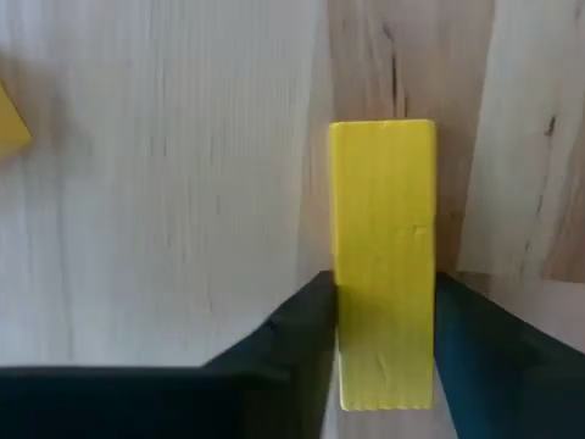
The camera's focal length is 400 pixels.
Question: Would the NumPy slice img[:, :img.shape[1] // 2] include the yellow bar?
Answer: no

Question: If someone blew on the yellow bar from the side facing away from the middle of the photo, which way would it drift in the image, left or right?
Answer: left

